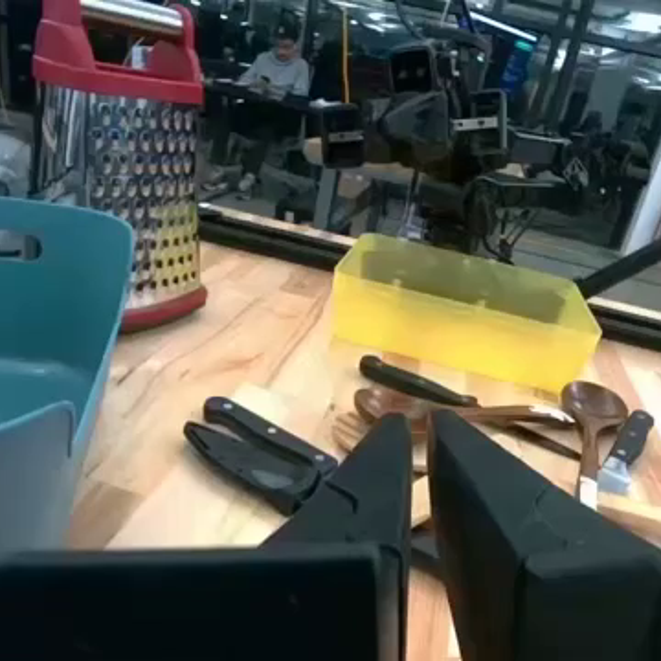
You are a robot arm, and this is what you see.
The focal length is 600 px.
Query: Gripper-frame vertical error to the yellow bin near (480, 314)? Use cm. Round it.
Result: down by 11
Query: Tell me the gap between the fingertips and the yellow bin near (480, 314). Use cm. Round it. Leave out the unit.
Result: 45
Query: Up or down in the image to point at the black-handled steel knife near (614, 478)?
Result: down
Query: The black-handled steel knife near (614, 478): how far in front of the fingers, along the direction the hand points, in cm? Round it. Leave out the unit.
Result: 27
